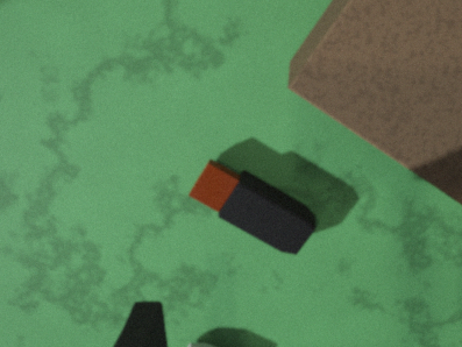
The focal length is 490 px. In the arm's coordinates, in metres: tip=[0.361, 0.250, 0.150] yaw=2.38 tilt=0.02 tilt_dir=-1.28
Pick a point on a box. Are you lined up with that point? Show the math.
Box: at (456, 61)
Where the gripper would land: (319, 230)
Error right in the image: about 0.037 m
Error up in the image: about 0.078 m
Image right, in the arm's axes = (cos(yaw), sin(yaw)) = (cos(2.38), sin(2.38)) = (-0.724, 0.690)
Image up, in the arm's axes = (-sin(yaw), cos(yaw)) = (-0.690, -0.724)
Move = error right * image right + error up * image up = 0.037 * (-0.724, 0.690) + 0.078 * (-0.690, -0.724) = (-0.081, -0.031) m
Goal = tip + move = (0.361, 0.250) + (-0.081, -0.031) = (0.280, 0.219) m
Distance to move = sqrt((-0.081)^2 + (-0.031)^2) = 0.087 m
Lined up (within 0.02 m)? 0.087 >= 0.02, so no
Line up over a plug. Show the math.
Plug: at (255, 207)
Where the gripper would land: (319, 230)
Error right in the image: about -0.024 m
Error up in the image: about 0.018 m
Image right, in the arm's axes = (cos(yaw), sin(yaw)) = (cos(2.38), sin(2.38)) = (-0.724, 0.690)
Image up, in the arm's axes = (-sin(yaw), cos(yaw)) = (-0.690, -0.724)
Move = error right * image right + error up * image up = -0.024 * (-0.724, 0.690) + 0.018 * (-0.690, -0.724) = (0.005, -0.030) m
Goal = tip + move = (0.361, 0.250) + (0.005, -0.030) = (0.366, 0.220) m
Distance to move = sqrt(0.005^2 + (-0.030)^2) = 0.030 m
Lined up already (within 0.02 m)? 0.030 >= 0.02, so no
